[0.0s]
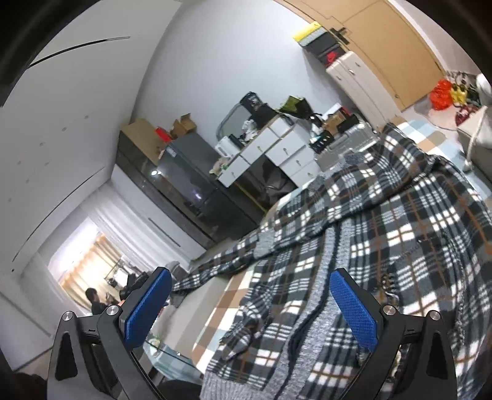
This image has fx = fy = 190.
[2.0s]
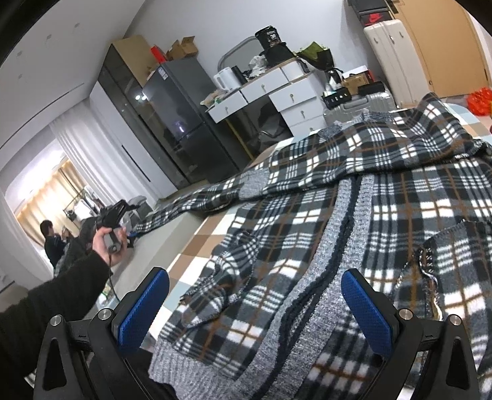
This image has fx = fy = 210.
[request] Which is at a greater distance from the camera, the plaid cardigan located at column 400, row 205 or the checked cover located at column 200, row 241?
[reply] The checked cover.
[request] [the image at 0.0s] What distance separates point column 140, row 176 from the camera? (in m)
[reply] Its depth is about 2.57 m.
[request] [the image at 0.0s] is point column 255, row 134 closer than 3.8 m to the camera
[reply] Yes
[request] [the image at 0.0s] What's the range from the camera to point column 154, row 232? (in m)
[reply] Roughly 3.15 m from the viewpoint.
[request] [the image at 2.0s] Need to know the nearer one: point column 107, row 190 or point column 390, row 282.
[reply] Point column 390, row 282 is in front.
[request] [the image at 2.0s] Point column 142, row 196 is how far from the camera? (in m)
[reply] Depth: 1.78 m.
